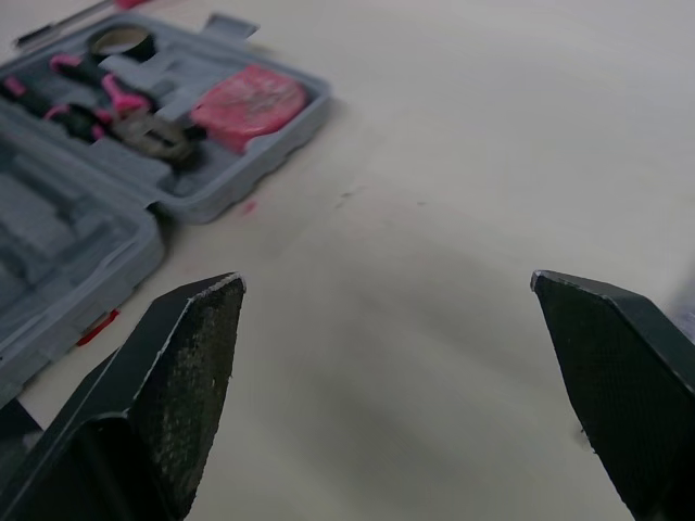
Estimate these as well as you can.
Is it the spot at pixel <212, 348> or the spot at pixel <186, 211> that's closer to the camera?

The spot at pixel <212, 348>

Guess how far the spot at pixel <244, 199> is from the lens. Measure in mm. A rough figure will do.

222 millimetres

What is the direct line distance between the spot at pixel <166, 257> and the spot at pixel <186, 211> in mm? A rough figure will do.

24 millimetres

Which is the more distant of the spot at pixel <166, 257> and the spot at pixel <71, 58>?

The spot at pixel <71, 58>

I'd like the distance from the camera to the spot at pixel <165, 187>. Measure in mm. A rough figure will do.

217 millimetres

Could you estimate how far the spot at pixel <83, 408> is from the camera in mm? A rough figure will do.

55 millimetres

